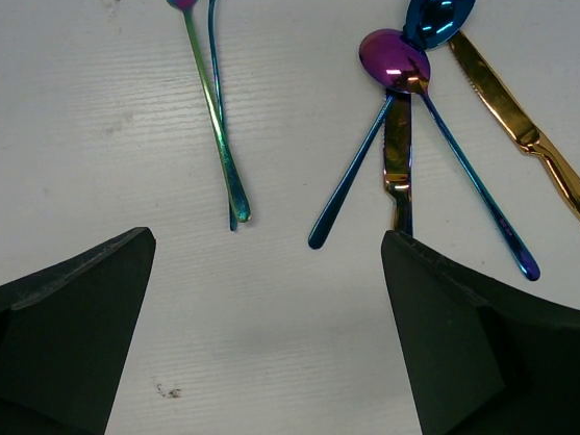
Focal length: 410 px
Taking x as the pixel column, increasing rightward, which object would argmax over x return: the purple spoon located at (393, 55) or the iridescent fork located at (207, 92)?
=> the purple spoon
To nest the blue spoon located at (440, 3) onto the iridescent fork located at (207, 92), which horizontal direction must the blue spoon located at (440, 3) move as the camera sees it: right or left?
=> left
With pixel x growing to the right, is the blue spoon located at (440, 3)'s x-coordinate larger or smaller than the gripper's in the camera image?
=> larger
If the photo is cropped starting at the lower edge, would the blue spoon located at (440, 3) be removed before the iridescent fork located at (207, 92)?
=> no
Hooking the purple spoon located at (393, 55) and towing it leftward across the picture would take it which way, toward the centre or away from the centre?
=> toward the centre
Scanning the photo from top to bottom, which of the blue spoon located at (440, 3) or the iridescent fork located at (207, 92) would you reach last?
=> the iridescent fork
